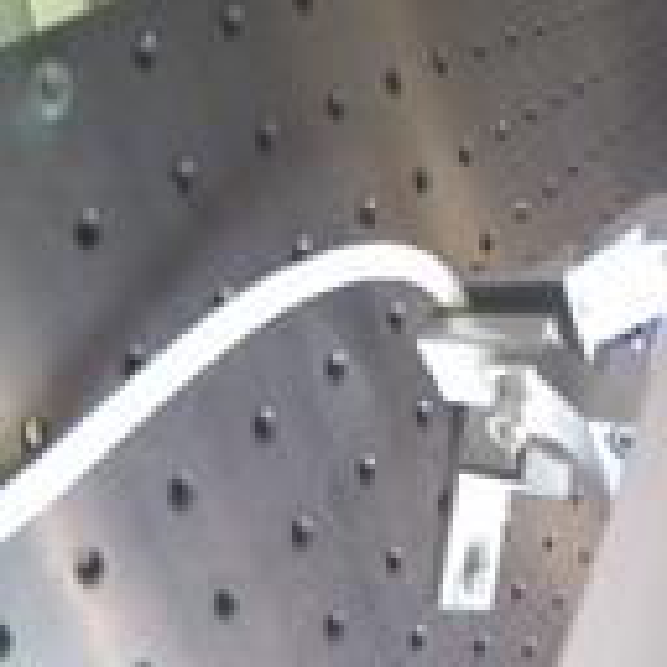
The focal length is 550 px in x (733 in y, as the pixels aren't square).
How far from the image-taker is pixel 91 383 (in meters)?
0.109

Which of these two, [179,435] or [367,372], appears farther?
[367,372]

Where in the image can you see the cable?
[221, 330]

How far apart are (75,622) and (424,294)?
11.9 cm

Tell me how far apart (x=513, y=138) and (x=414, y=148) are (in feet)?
0.184

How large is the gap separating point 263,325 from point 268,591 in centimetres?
5.0

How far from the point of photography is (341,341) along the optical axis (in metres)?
0.147

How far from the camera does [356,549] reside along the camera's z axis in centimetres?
14.9

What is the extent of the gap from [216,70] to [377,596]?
0.117 meters

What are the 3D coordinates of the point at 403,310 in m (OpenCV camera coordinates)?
(0.022, -0.005, 0.161)

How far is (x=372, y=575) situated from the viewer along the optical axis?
0.152 metres

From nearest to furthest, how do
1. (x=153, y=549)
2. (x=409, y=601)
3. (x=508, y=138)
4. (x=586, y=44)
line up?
(x=153, y=549) < (x=409, y=601) < (x=508, y=138) < (x=586, y=44)

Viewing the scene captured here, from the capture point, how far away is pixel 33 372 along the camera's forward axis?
4.00 inches

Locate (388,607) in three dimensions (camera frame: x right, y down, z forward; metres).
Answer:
(0.018, 0.061, 0.155)

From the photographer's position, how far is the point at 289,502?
0.137m

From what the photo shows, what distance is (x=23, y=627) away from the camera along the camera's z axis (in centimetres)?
9.8

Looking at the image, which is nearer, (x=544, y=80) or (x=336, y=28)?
(x=336, y=28)

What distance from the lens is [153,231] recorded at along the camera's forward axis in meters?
0.118
